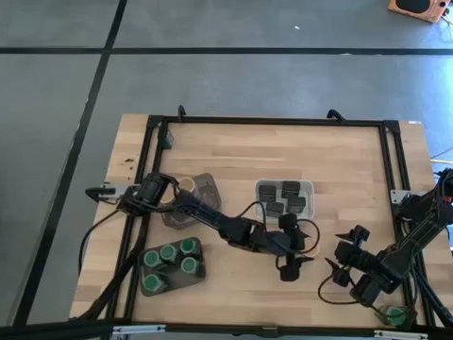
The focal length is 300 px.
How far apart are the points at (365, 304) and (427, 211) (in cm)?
32.2
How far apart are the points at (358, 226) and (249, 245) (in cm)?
33.2
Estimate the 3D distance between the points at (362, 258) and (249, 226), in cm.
32.5
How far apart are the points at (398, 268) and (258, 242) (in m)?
0.347
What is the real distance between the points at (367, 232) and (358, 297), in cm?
19.9
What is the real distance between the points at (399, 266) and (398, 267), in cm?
0.3
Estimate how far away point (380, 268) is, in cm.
73.1
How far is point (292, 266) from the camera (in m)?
0.832
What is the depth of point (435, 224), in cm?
66.1
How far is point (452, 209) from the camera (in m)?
0.648
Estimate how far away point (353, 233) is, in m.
0.886
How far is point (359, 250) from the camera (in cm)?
83.6
